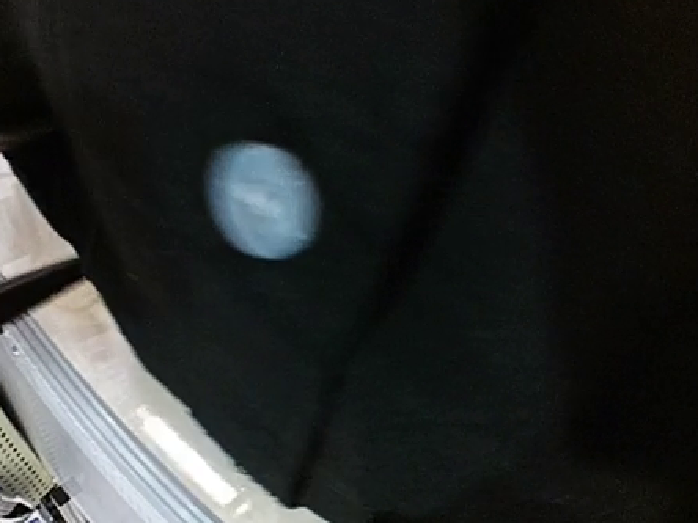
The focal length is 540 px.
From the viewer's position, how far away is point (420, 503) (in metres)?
0.080

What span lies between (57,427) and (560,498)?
509mm

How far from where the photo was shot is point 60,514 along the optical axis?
2.428ft

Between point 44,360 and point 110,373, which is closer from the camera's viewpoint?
point 110,373

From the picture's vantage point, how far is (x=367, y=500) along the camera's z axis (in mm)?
91

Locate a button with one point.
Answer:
(263, 201)

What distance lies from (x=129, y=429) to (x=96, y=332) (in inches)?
2.85

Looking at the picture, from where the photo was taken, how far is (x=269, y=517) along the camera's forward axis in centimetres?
19.9

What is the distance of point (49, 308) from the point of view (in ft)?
0.931

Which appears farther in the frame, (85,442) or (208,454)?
(85,442)

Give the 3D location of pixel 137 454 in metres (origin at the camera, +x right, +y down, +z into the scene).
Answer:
(-0.126, 0.113, 0.288)

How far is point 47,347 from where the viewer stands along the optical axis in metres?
0.329

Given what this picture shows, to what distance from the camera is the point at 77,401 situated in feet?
1.096

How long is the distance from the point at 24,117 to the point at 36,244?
17.1 centimetres

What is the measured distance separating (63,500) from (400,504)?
0.838 m

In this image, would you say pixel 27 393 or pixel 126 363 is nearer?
pixel 126 363

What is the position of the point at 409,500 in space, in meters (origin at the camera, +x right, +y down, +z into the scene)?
(0.010, 0.039, 0.082)

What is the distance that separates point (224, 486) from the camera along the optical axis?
216 mm
